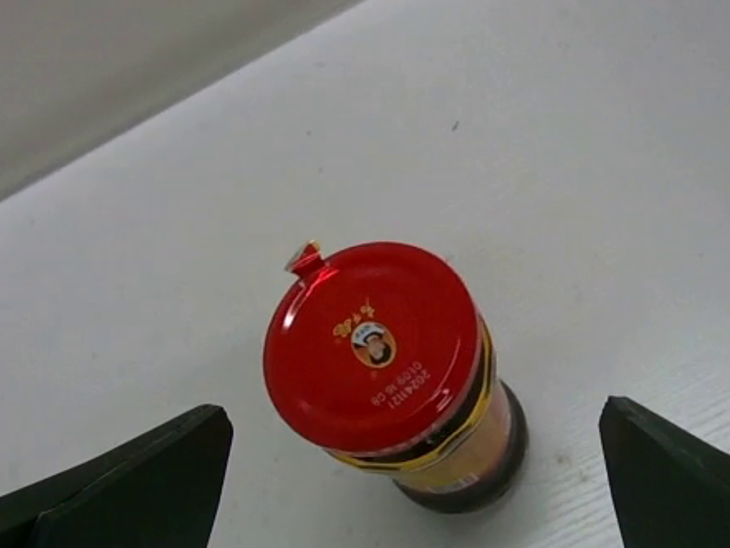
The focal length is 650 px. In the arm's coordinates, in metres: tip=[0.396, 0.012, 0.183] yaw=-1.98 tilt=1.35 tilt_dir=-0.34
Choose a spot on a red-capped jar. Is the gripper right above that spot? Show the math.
Red-capped jar: pixel (378, 351)
Going straight down, the gripper lands at: (525, 532)
Offset right in the picture ~ -0.018 m
Offset up in the picture ~ 0.029 m
Picture right, in the arm's axes = (cos(yaw), sin(yaw)) = (cos(-1.98), sin(-1.98)) = (-0.398, -0.917)
Picture up, in the arm's axes = (-sin(yaw), cos(yaw)) = (0.917, -0.398)
Move = offset right * picture right + offset up * picture up = -0.018 * (-0.398, -0.917) + 0.029 * (0.917, -0.398) = (0.034, 0.005) m
Goal = tip + move = (0.396, 0.012) + (0.034, 0.005) = (0.430, 0.017) m
Distance to move = sqrt(0.034**2 + 0.005**2) = 0.034 m
Lined up (within 0.02 m)? 0.034 >= 0.02, so no
